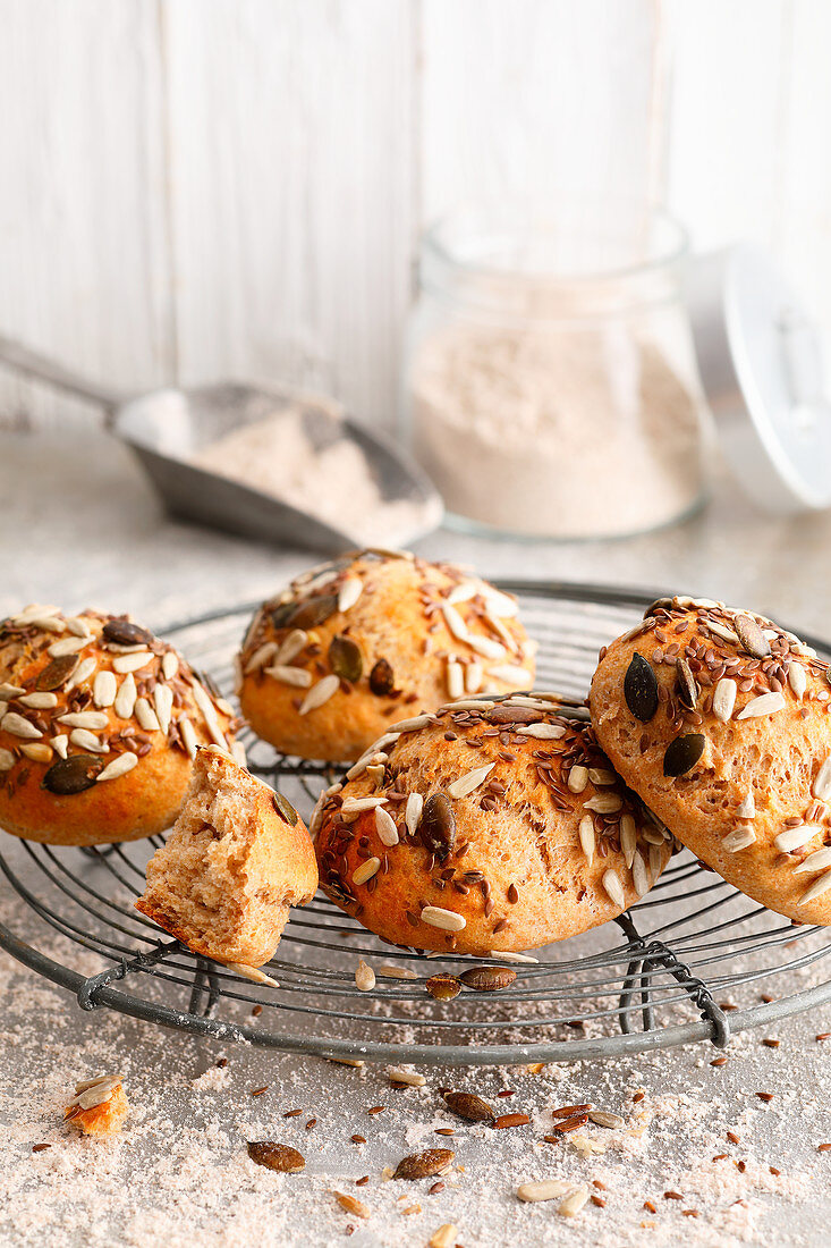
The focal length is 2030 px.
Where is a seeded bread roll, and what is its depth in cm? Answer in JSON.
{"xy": [486, 828], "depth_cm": 52.7}
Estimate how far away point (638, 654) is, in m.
0.530
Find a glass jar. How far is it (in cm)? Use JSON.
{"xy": [556, 374], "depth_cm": 78.3}
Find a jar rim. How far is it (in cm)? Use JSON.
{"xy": [534, 228], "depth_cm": 84.8}
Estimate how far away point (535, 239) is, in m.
0.849
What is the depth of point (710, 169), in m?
0.864
